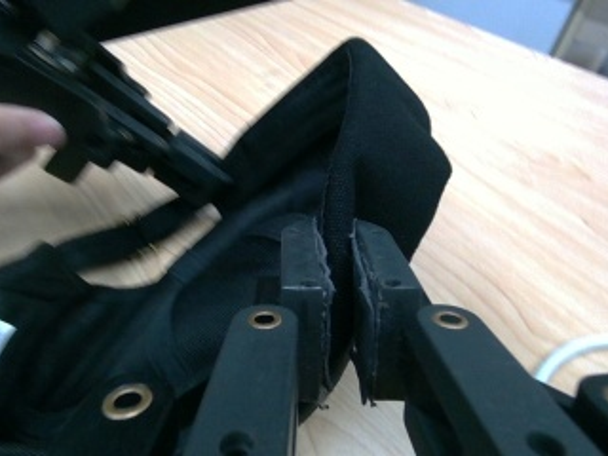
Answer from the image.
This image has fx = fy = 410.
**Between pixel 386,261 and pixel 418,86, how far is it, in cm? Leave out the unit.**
34.8

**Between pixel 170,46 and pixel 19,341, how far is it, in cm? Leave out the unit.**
34.3

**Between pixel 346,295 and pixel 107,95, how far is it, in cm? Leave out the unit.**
17.6

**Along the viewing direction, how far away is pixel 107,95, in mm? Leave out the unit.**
206

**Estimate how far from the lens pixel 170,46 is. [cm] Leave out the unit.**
42.0

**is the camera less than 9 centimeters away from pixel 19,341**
No.

